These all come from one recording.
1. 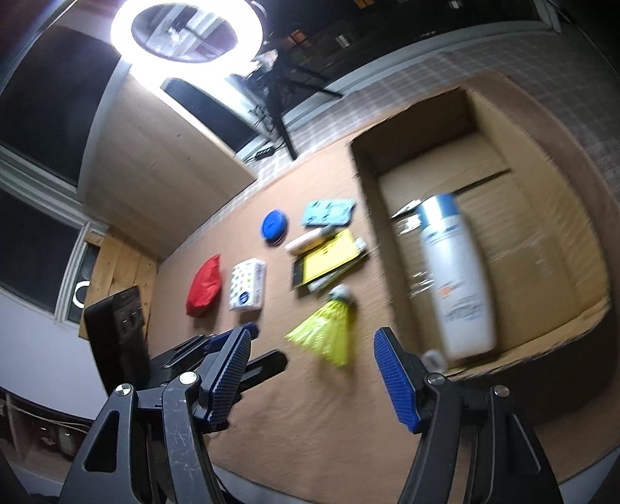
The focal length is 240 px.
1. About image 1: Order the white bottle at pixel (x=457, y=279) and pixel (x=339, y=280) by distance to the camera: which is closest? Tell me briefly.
The white bottle at pixel (x=457, y=279), it seems.
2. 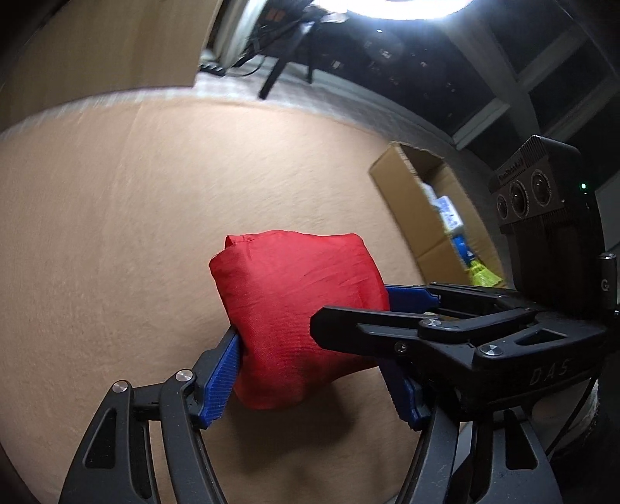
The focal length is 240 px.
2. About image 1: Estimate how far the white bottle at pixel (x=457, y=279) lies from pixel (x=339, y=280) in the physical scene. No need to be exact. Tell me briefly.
About 0.14 metres.
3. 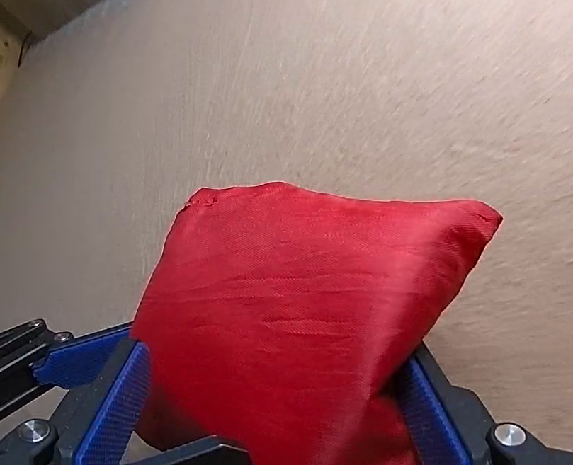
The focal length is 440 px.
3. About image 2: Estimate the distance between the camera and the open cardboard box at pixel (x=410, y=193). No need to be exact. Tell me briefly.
Depth: 0.27 metres.
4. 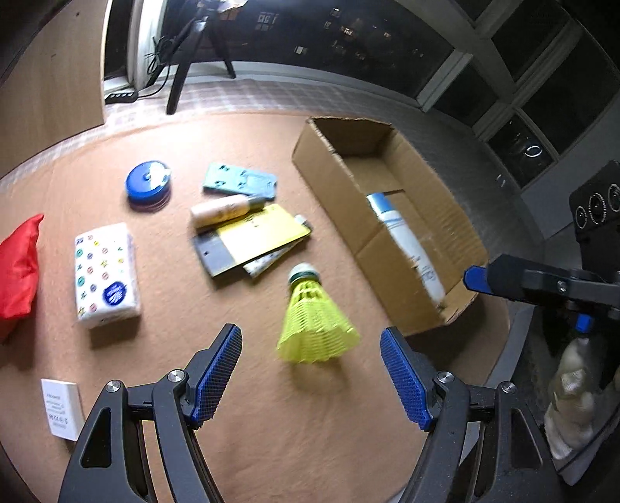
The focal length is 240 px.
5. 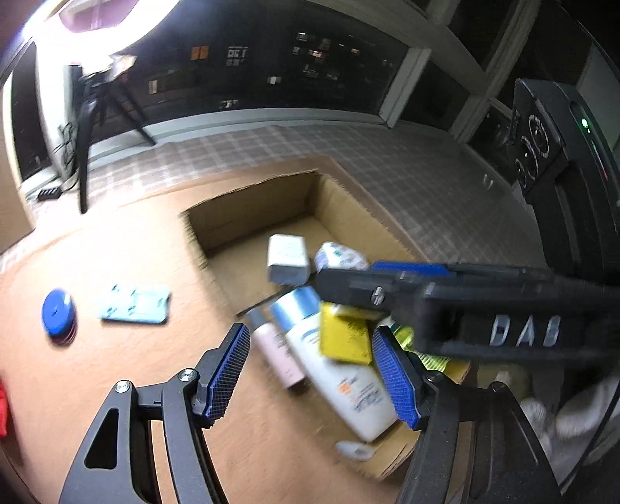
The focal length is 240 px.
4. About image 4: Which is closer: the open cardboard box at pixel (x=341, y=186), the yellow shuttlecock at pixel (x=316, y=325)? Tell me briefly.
The nearer one is the yellow shuttlecock.
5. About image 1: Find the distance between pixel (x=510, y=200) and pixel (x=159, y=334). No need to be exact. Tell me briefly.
0.84 metres
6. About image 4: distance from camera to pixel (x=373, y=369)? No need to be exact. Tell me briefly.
It's roughly 0.20 metres from the lens.
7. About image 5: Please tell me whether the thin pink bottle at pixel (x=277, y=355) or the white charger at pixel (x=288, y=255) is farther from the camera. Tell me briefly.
My answer is the white charger.
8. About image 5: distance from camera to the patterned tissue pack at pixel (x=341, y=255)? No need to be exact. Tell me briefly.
Looks like 0.22 metres.
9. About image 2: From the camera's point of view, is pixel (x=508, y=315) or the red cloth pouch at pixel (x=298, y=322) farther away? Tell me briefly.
That's the red cloth pouch at pixel (x=298, y=322).
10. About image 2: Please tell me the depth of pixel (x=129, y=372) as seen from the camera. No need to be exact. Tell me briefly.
Estimated at 0.11 metres.
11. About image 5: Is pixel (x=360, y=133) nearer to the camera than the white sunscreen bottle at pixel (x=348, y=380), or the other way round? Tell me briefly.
The white sunscreen bottle at pixel (x=348, y=380), it seems.
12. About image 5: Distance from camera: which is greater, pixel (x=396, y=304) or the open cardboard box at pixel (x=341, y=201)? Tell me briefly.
I'd go with the open cardboard box at pixel (x=341, y=201).
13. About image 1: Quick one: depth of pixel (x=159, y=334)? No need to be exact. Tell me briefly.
Maybe 0.61 metres.
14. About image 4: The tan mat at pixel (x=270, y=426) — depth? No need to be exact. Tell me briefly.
I'd say 0.15 metres.
